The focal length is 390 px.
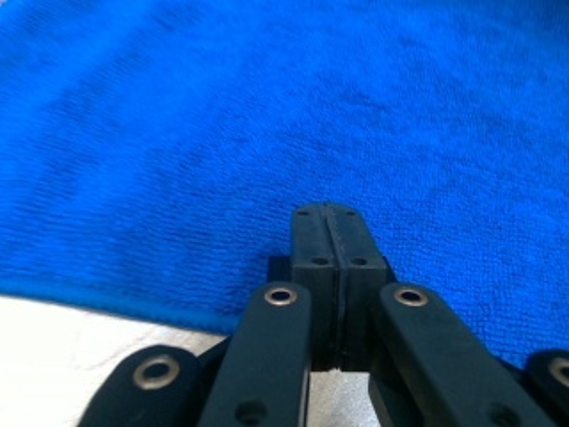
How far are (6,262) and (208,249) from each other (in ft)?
0.169

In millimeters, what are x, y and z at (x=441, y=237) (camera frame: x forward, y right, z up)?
(129, 53, -8)

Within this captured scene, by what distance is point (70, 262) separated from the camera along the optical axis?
101mm

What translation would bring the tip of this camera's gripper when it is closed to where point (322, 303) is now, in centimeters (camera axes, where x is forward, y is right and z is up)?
(-3.6, -0.2, -1.1)

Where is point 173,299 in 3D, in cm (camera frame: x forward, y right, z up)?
(10.1, -2.9, -2.2)

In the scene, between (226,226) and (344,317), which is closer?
(344,317)

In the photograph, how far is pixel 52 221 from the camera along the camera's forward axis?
0.352ft

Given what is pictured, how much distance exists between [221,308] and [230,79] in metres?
0.105

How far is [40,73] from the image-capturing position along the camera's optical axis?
150 millimetres

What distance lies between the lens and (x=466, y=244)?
12.9cm

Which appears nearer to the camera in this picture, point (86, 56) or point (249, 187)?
point (249, 187)

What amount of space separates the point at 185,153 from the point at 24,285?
64 millimetres

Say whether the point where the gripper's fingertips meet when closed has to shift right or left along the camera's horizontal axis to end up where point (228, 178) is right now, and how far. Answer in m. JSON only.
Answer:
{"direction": "left", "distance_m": 0.029}

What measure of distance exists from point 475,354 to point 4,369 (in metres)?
0.123

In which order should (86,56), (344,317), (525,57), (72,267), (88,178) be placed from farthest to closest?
(525,57) > (86,56) > (88,178) > (72,267) > (344,317)

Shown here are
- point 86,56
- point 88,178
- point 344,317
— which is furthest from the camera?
point 86,56

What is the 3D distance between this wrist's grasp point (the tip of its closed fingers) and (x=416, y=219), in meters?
0.041

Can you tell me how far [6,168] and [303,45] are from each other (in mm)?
131

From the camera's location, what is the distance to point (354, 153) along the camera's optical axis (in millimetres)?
151

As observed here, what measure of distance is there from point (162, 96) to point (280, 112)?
1.87 inches

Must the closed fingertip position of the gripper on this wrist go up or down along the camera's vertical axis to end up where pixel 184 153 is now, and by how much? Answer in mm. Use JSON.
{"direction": "up", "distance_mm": 29}

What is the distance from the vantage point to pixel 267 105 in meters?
0.161

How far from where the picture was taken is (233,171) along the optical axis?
13.5cm

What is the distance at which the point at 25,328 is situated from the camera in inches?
4.29

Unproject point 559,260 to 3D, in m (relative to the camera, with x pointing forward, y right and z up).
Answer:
(0.131, 0.094, -0.016)

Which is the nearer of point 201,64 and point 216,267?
point 216,267

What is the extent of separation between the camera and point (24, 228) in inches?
4.10
